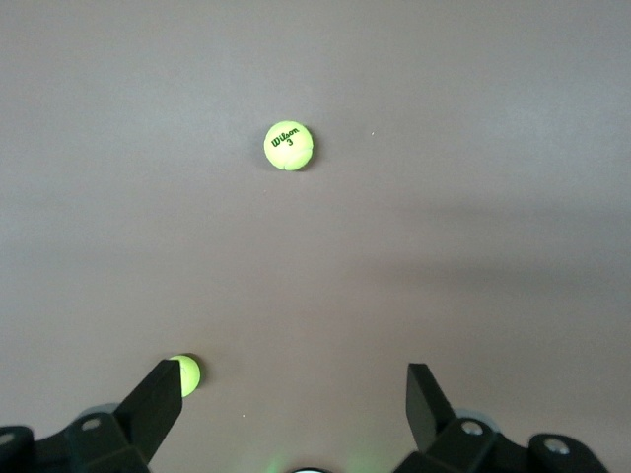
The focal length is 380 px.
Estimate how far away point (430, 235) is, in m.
0.587
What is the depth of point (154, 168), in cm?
59.6
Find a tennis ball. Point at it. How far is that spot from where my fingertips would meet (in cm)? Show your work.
Where the fingertips would meet: pixel (294, 385), depth ≈ 16.4 cm
Tennis ball: pixel (288, 145), depth ≈ 51.8 cm
Ahead = object depth − fingertip depth = 51.8 − 16.4 = 35.4 cm
Right of the fingertips ≈ -3.1 cm
Down from the fingertips ≈ -19.2 cm
Distance = √(ahead² + right² + down²) = √(35.4² + (-3.1)² + (-19.2)²) = 40.4 cm
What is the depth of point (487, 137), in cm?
55.2
